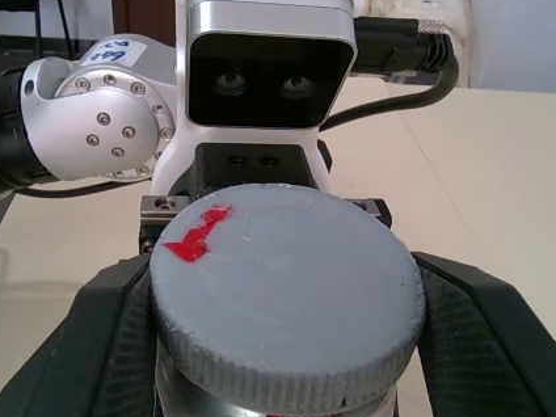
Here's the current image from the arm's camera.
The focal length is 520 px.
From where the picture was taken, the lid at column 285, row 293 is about 8.6 centimetres away.
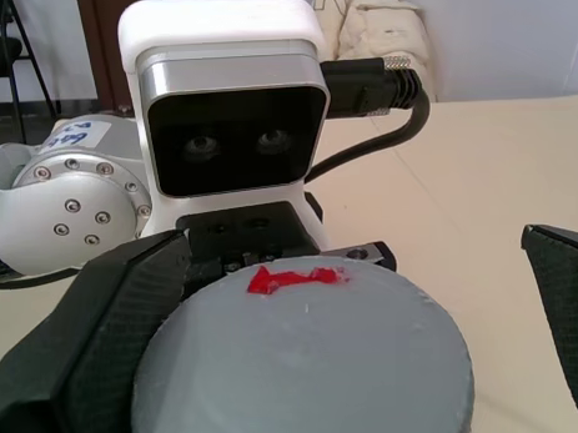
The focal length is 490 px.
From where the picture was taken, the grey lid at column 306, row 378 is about 7.0 centimetres away.
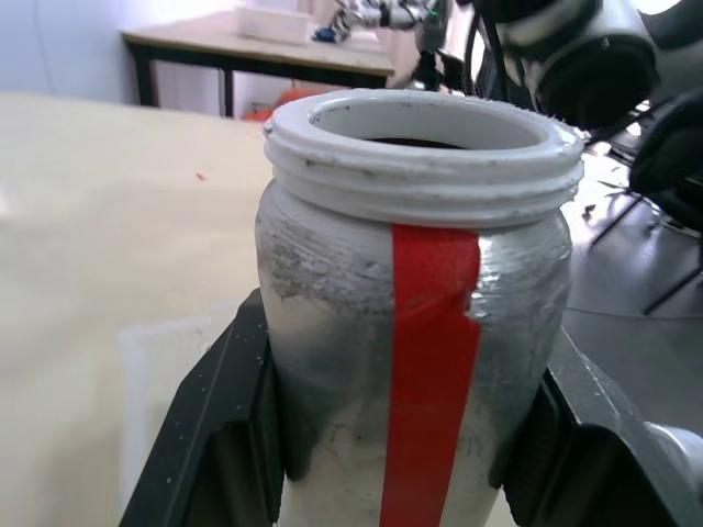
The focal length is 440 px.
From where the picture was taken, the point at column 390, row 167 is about 5.1 centimetres away.
